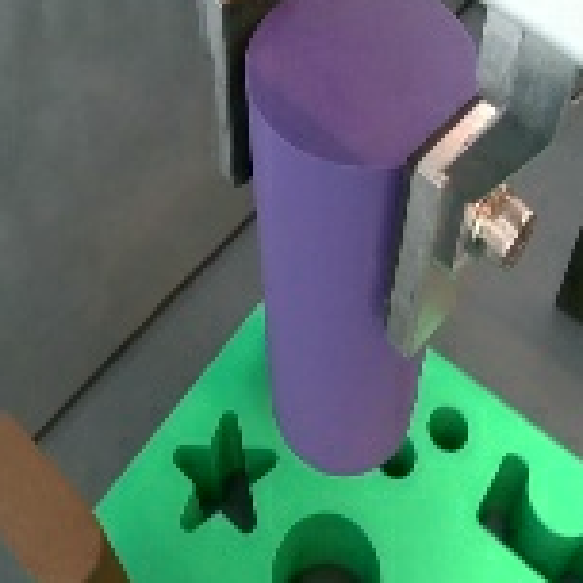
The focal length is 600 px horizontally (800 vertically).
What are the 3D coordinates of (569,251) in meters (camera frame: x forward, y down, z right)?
(0.451, -0.022, 0.208)

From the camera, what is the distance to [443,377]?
338 mm

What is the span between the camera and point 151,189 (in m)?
0.432

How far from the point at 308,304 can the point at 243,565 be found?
17.0 cm

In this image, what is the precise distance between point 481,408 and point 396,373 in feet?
0.576

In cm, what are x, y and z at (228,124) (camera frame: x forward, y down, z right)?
(15.6, -3.2, -1.6)

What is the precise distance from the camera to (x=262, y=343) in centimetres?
35.6

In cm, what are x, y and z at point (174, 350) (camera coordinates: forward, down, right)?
(41.9, 3.2, -8.2)

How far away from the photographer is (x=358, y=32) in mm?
147

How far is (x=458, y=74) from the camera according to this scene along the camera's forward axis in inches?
5.44

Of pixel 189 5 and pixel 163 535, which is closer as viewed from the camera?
pixel 163 535

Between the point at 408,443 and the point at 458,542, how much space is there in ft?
0.164

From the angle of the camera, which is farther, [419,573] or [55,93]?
[55,93]

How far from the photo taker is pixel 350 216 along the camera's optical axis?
0.427ft

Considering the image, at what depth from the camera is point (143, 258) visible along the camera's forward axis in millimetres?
427

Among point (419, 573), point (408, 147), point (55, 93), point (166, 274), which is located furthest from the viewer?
point (166, 274)

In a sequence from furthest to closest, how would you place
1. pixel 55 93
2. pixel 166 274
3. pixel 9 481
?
pixel 166 274, pixel 55 93, pixel 9 481

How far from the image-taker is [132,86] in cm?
42.8

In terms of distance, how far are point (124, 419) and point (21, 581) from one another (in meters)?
0.095

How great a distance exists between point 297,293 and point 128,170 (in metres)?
0.302

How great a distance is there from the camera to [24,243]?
0.386m

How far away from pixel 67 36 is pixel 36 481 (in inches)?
10.89

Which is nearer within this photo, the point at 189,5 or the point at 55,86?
the point at 55,86
